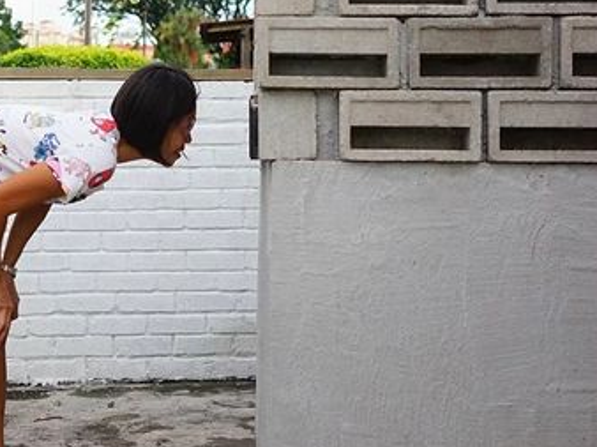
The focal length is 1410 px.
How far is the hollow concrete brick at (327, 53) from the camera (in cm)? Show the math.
Endpoints: (254, 53), (401, 53)
Physical span ≈ 34.5 cm
Span in pixels = 401 - 254 = 147 px
Depth = focal length · physical span / span in pixels = 1410 · 34.5 / 147 = 330.9 cm
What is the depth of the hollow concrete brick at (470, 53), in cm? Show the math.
Endpoints: (406, 52), (552, 52)
Physical span ≈ 34.2 cm
Span in pixels = 552 - 406 = 146 px
Depth = focal length · physical span / span in pixels = 1410 · 34.2 / 146 = 330.3 cm
